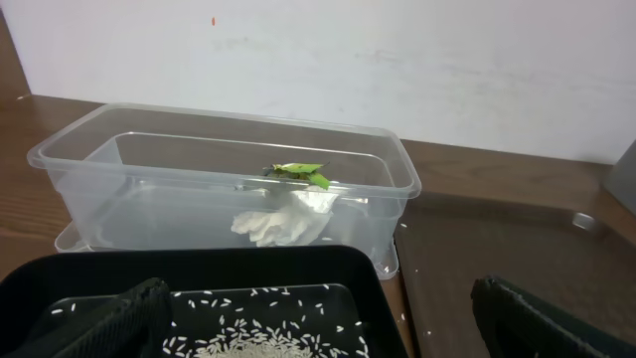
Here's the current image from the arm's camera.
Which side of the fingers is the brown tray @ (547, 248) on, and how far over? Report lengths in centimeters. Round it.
right by 27 centimeters

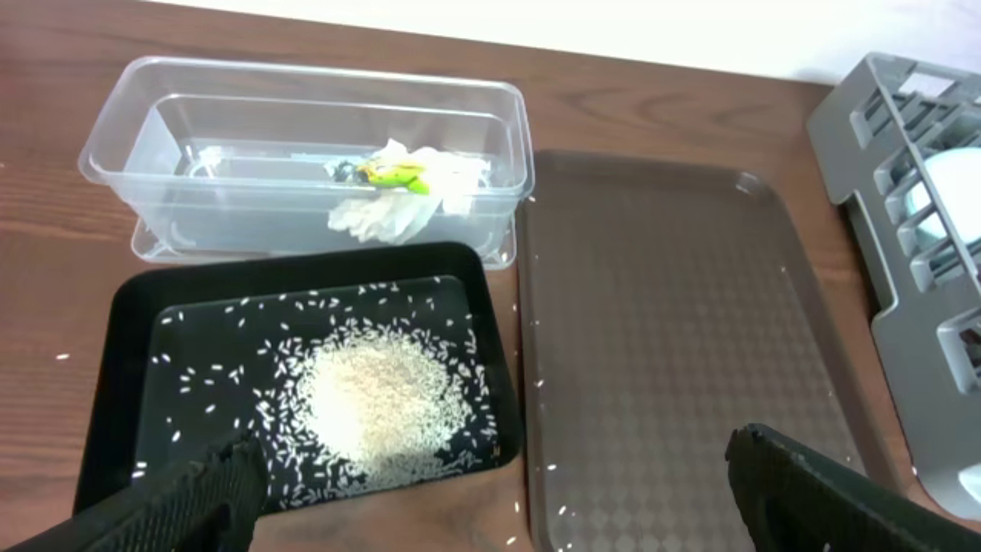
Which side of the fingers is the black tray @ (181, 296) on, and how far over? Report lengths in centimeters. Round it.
left by 24 centimeters

